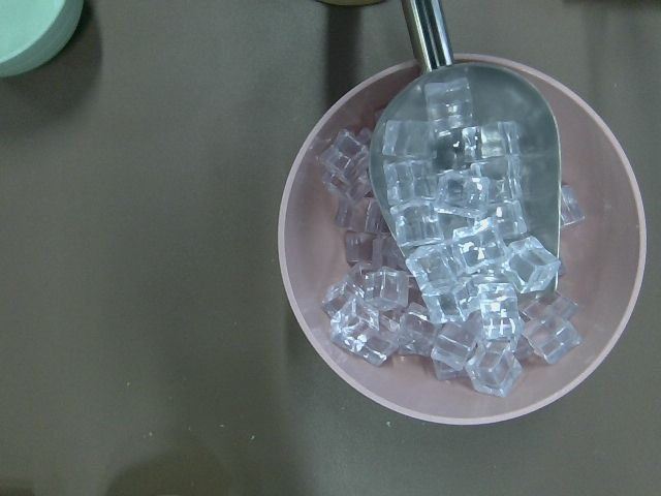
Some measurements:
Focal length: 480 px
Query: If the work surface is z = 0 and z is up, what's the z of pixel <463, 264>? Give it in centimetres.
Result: ~8.8 cm.
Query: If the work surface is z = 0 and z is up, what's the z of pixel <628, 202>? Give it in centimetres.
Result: ~9.2 cm.
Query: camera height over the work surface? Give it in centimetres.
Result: ~35.1 cm.
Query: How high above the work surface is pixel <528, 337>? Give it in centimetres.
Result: ~7.3 cm.
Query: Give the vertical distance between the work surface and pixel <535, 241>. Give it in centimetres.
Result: ~8.5 cm.
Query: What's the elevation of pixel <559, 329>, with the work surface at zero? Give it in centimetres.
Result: ~7.7 cm.
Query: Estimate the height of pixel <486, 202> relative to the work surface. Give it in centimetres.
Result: ~9.1 cm.
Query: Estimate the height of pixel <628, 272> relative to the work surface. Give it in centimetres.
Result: ~9.0 cm.
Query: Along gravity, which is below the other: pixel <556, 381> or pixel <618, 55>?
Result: Pixel <618, 55>.
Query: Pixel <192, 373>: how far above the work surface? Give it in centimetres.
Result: ~0.0 cm.
